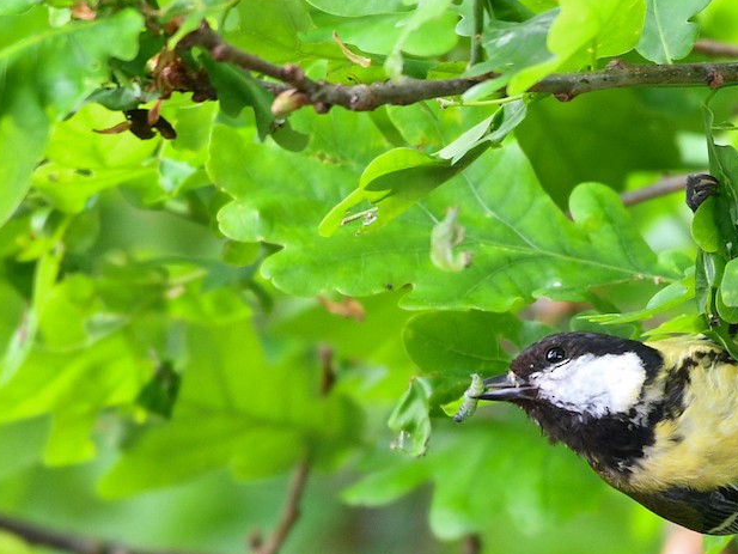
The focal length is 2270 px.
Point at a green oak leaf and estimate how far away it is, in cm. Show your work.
Location: (402, 247)
Edge pixels: (213, 177), (656, 263)
Apparent span = sqrt((656 - 213)**2 + (263 - 177)**2) = 451 px
Actual span ~ 12.2 cm
Depth = focal length * actual span / apparent span = 2270 * 12.2 / 451 = 61.4 cm
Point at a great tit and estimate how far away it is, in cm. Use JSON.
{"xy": [689, 434], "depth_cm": 64.0}
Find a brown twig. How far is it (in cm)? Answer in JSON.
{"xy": [467, 81], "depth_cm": 50.2}
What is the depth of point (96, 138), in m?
0.607
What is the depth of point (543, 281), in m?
0.610
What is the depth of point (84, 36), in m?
0.498
